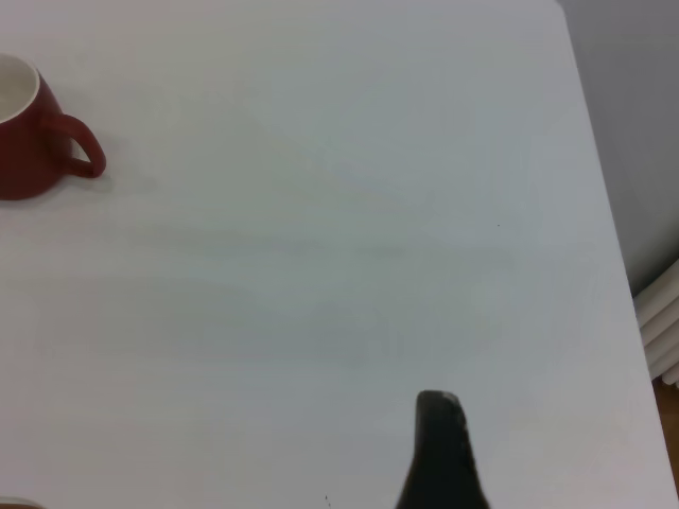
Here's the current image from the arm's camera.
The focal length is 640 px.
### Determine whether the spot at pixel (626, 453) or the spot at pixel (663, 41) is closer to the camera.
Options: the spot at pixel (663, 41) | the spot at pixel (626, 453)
the spot at pixel (626, 453)

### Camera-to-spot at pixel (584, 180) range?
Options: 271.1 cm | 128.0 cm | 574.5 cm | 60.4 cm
60.4 cm

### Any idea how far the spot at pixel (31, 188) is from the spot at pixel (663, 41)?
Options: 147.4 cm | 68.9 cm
68.9 cm

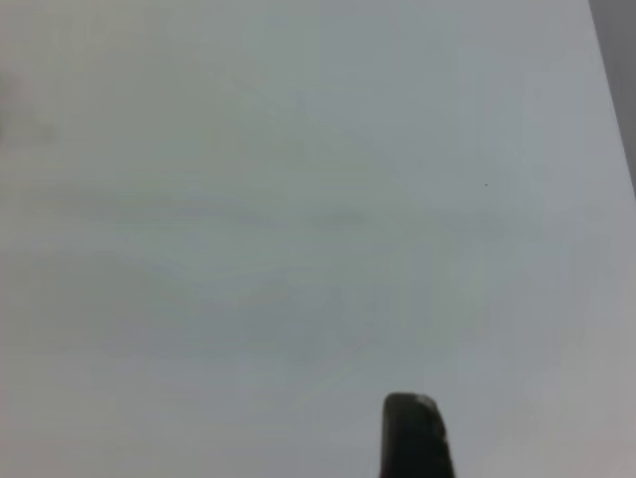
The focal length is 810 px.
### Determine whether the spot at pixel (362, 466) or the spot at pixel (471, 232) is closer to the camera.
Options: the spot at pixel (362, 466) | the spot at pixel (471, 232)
the spot at pixel (362, 466)

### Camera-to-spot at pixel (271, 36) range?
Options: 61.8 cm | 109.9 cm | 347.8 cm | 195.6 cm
61.8 cm

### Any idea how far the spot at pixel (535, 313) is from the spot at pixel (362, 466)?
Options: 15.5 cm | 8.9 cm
15.5 cm

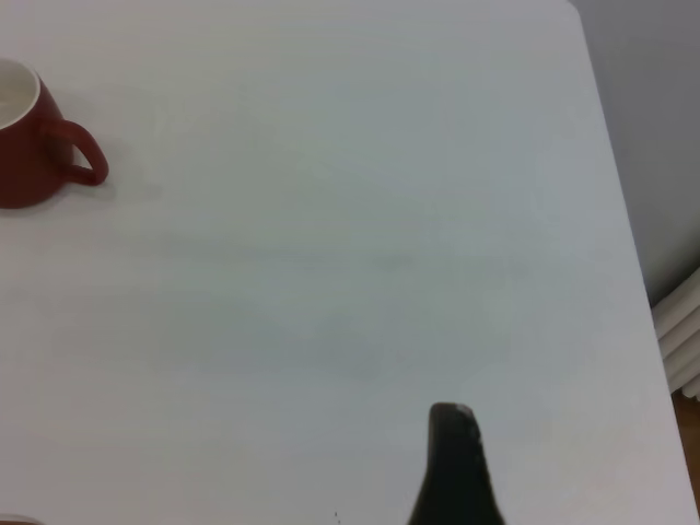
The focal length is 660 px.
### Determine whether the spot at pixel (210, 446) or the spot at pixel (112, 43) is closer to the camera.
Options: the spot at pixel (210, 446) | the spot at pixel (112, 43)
the spot at pixel (210, 446)

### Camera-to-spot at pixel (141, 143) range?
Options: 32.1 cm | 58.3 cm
58.3 cm

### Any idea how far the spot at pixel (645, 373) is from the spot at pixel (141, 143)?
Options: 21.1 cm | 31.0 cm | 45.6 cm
45.6 cm

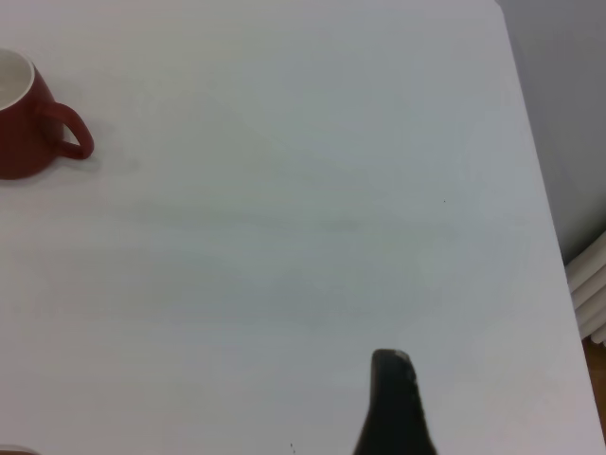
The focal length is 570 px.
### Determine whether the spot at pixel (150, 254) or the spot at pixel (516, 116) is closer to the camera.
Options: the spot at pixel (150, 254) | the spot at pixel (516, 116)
the spot at pixel (150, 254)

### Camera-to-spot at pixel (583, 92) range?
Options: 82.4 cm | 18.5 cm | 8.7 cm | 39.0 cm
82.4 cm

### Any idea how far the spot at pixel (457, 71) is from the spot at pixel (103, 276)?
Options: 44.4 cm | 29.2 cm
44.4 cm

